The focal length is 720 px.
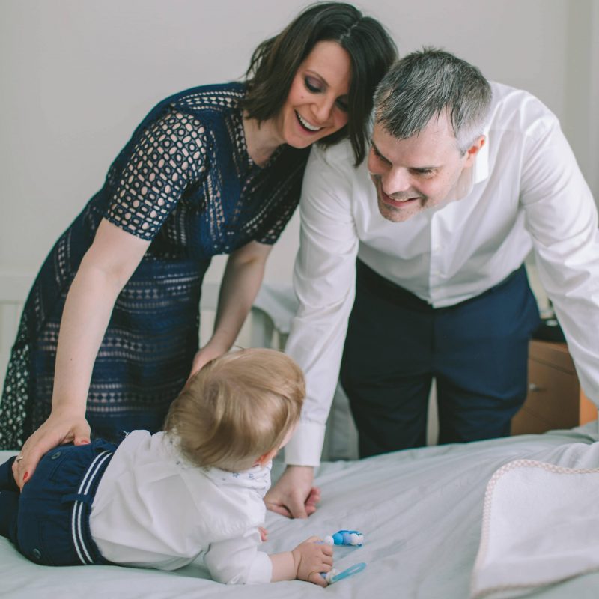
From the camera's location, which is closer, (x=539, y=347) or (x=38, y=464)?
(x=38, y=464)

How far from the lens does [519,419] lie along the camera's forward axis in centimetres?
248

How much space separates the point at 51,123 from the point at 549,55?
1.72 meters

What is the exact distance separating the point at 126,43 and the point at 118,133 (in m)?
0.29

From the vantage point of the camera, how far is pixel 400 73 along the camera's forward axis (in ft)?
3.87

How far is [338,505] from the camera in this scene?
1.27 metres

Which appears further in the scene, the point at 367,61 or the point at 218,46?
the point at 218,46

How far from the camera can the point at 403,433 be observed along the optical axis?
1821mm

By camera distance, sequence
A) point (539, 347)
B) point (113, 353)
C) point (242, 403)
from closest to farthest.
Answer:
point (242, 403)
point (113, 353)
point (539, 347)

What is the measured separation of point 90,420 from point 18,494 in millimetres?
336

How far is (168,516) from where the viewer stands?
0.94 m

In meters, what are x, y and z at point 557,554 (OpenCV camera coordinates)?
(0.29, 0.28, 0.79)

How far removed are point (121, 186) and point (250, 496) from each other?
0.56 m

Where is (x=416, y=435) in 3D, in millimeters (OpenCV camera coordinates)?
(301, 349, 1844)

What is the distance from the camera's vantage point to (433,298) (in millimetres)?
1629

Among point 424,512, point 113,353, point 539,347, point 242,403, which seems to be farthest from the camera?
point 539,347

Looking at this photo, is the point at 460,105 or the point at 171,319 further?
the point at 171,319

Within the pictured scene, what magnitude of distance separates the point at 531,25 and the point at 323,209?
1.58 m

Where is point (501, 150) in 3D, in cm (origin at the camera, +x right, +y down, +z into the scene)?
(39, -29, 138)

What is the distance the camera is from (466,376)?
1703mm

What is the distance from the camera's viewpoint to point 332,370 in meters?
1.43

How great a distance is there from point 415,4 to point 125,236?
67.8 inches

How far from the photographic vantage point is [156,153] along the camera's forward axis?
119cm
